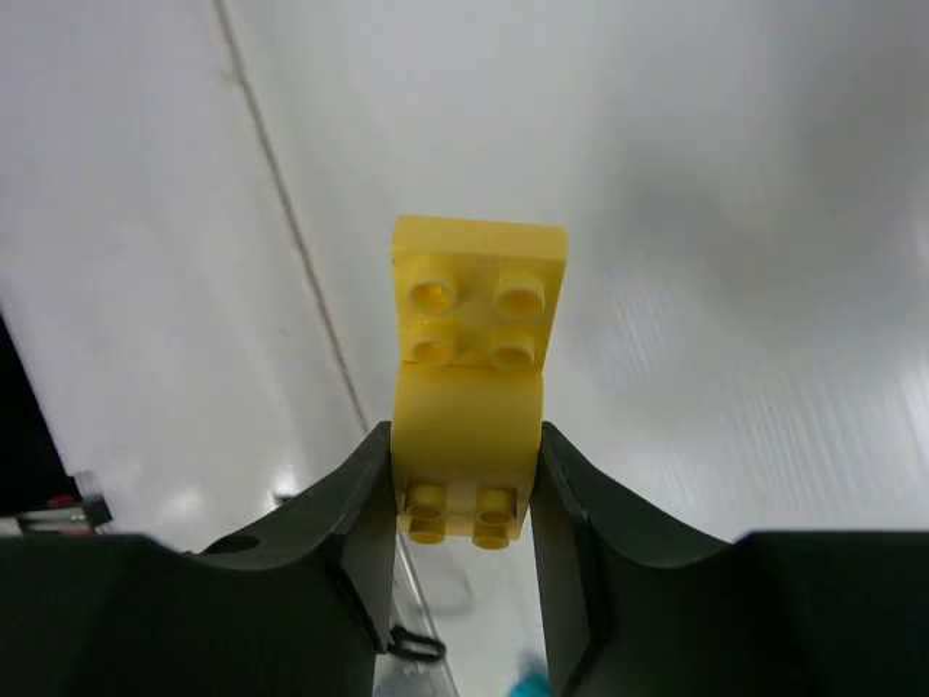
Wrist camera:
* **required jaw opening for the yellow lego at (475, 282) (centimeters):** 3.1
